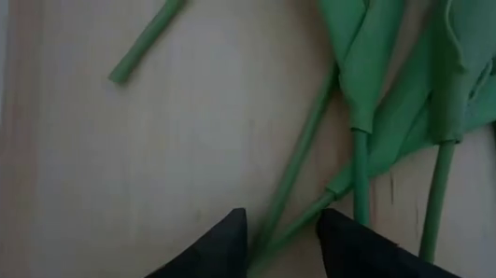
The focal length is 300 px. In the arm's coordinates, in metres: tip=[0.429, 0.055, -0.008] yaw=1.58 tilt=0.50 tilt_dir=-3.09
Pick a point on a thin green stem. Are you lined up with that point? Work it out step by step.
Thin green stem: pixel (119, 76)
Going straight down, the gripper lands at: (287, 220)
Error right in the picture ≈ -0.062 m
Error up in the picture ≈ 0.053 m
Picture right, in the arm's axes = (cos(yaw), sin(yaw)) = (cos(1.58), sin(1.58)) = (-0.009, 1.000)
Picture up, in the arm's axes = (-sin(yaw), cos(yaw)) = (-1.000, -0.009)
Move = error right × picture right + error up × picture up = -0.062 × (-0.009, 1.000) + 0.053 × (-1.000, -0.009) = (-0.052, -0.062) m
Goal = tip + move = (0.429, 0.055) + (-0.052, -0.062) = (0.377, -0.007) m
Length of the move = √((-0.052)² + (-0.062)²) = 0.081 m
Lined up (within 0.02 m)? 0.081 ≥ 0.02, so no
